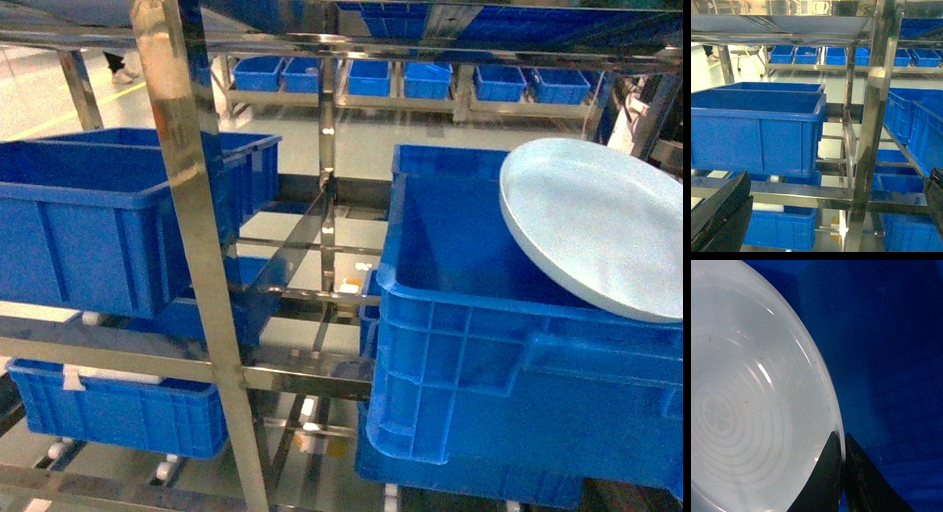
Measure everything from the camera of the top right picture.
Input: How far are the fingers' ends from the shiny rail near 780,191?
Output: Approx. 17.2 inches
